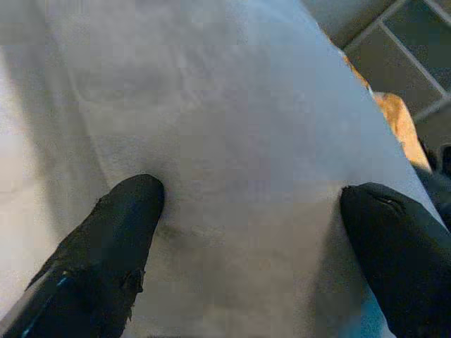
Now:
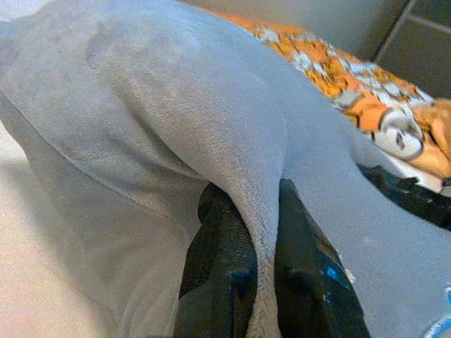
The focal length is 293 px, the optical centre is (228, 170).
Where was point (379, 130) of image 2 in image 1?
hidden
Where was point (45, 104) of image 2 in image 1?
out of view
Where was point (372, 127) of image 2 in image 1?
hidden
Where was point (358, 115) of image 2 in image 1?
hidden
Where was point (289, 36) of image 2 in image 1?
out of view
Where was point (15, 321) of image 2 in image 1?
out of view
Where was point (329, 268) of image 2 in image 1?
on the gripper
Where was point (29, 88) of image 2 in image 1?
out of view
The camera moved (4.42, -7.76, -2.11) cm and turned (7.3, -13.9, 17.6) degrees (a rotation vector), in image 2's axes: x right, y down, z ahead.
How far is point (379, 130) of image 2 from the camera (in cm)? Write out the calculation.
Match in image 1: hidden, so can't triangulate
Estimated depth ≈ 63.7 cm
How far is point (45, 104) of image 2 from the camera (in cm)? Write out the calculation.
Match in image 1: out of view, so can't triangulate
Estimated depth ≈ 13.4 cm
